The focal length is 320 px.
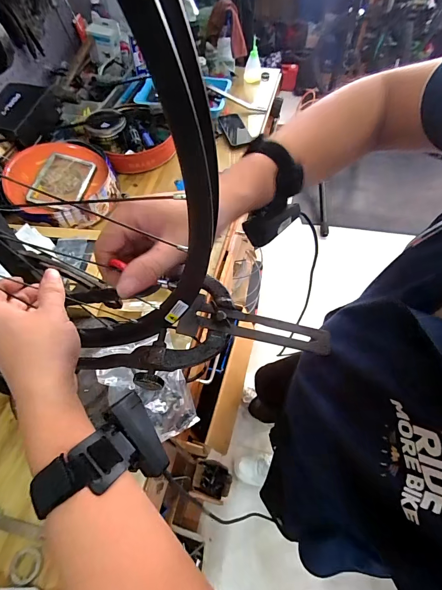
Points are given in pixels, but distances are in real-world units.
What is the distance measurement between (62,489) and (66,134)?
1.17 meters

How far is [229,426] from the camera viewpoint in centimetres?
86.4

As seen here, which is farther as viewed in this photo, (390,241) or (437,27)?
(390,241)

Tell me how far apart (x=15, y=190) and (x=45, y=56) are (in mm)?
586

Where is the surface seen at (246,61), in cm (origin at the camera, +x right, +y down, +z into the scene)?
(10.5, -94.6, 129.4)

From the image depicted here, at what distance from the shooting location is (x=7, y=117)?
2.989 ft

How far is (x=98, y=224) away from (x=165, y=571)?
32.34 inches

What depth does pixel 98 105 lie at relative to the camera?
1.03 m

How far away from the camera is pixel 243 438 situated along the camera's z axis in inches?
52.45

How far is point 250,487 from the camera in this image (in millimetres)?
1192

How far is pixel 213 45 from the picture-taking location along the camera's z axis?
4.209ft

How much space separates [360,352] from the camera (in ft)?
0.95

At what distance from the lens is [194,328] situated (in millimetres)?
318

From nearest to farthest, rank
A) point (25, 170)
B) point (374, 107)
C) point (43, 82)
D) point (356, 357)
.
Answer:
point (356, 357), point (374, 107), point (25, 170), point (43, 82)

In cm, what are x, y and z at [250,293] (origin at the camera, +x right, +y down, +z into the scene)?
(11.4, -0.4, 122.6)

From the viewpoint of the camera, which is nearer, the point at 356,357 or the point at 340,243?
the point at 356,357

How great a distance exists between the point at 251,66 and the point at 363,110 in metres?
1.18

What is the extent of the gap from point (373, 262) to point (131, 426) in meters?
2.18

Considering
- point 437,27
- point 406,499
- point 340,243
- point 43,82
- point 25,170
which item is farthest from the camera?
point 340,243

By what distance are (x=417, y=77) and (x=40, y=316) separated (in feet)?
1.42

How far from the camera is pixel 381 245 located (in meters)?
2.08

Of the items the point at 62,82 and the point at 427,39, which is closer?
the point at 62,82

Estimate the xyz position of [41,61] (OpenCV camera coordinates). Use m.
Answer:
(-0.599, -0.778, 1.066)
